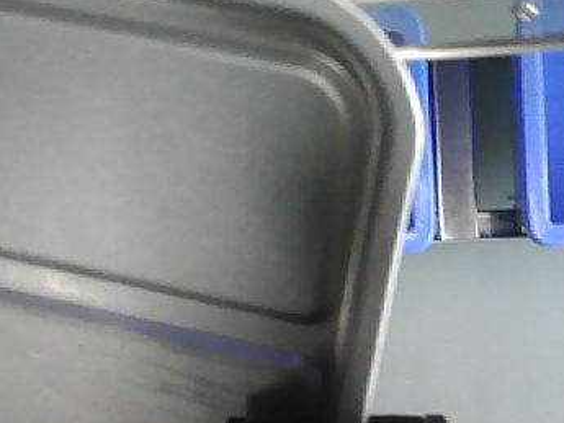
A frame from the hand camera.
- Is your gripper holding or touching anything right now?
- Can't tell; dark shapes overlap the tray's rim
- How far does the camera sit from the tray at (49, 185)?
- 12.9 cm
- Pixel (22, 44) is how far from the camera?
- 12.9 cm
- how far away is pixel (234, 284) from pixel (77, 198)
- 2.8 cm
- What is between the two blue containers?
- An upright metal strip stands between the two blue containers.
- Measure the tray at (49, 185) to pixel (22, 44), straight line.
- 2.2 cm
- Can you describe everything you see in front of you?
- A grey, shiny tray-like object with rounded corners and a raised rim fills the left side of my blurry view. At the upper right there are blue plastic containers with metal bars around them. A plain grey surface shows at the lower right, and some dark shapes poke in at the bottom edge.
